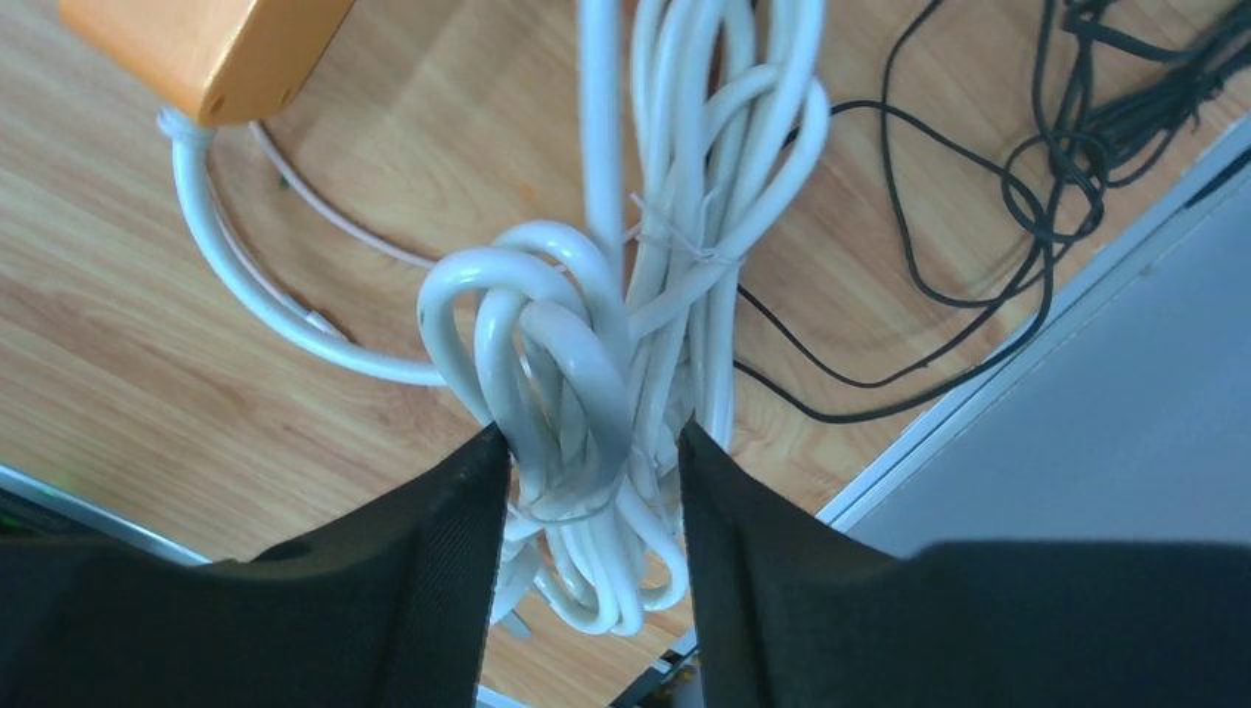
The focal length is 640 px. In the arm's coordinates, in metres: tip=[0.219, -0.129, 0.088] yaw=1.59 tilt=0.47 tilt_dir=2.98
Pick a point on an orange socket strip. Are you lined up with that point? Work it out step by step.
Orange socket strip: pixel (223, 55)
Where the gripper would land: (594, 433)
Offset right in the picture ≈ -0.075 m
Offset up in the picture ≈ 0.081 m
Picture right, in the arm's axes = (cos(yaw), sin(yaw)) = (cos(1.59), sin(1.59)) = (-0.019, 1.000)
Picture up, in the arm's axes = (-sin(yaw), cos(yaw)) = (-1.000, -0.019)
Move = offset right × picture right + offset up × picture up = -0.075 × (-0.019, 1.000) + 0.081 × (-1.000, -0.019) = (-0.080, -0.077) m
Target = tip + move = (0.219, -0.129) + (-0.080, -0.077) = (0.139, -0.206) m
Length of the move = √((-0.080)² + (-0.077)²) = 0.111 m
Lined up (within 0.02 m)? 0.111 ≥ 0.02, so no
